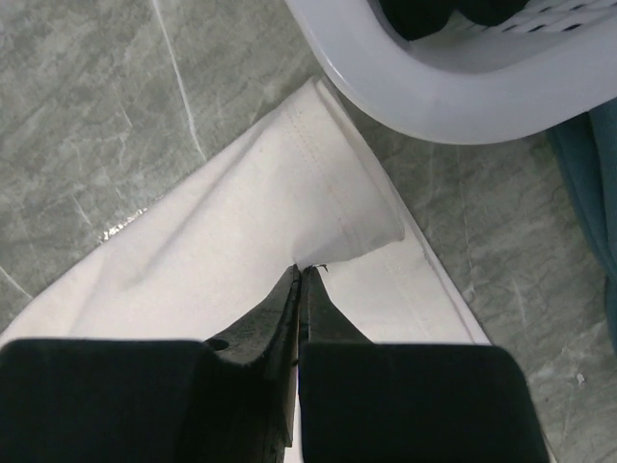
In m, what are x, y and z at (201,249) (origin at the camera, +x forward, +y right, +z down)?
(0.198, -0.060, 0.010)

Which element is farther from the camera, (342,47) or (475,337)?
(475,337)

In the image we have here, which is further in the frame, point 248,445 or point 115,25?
point 115,25

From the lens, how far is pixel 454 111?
0.251 feet

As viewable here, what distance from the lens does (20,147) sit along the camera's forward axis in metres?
0.195

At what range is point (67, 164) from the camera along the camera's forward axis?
0.641 ft

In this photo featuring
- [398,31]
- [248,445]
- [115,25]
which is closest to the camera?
[248,445]

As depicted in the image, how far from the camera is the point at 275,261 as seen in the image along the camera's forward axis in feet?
0.645

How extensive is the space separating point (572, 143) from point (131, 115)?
20.5cm

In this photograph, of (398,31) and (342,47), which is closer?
(342,47)

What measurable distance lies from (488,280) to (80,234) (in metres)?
0.220

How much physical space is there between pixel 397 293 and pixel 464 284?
3.5 cm

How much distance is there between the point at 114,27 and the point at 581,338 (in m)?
0.285

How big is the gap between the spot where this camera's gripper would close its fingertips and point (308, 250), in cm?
4.5

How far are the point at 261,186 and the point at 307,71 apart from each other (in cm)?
5.8

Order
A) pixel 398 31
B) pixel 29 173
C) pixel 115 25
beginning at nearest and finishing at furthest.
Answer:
pixel 398 31 → pixel 115 25 → pixel 29 173

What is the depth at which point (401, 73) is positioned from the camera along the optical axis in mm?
75

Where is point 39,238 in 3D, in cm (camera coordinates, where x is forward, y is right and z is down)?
(20.8, -15.3, 0.5)

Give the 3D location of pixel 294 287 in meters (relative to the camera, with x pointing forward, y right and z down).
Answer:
(0.120, -0.007, 0.018)

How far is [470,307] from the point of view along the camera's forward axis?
20.2 centimetres

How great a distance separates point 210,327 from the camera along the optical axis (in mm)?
208

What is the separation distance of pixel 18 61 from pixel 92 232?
0.090 metres

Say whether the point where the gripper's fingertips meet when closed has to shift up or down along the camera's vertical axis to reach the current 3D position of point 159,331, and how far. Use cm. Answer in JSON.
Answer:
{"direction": "down", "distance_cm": 3.8}

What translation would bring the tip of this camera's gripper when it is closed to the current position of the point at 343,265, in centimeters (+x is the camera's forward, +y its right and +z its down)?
(5.0, 2.0, 0.0)

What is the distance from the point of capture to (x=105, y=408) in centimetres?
3.1

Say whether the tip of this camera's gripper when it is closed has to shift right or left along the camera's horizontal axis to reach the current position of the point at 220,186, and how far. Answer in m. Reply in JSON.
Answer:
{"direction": "left", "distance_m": 0.043}

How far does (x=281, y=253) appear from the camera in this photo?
7.69 inches
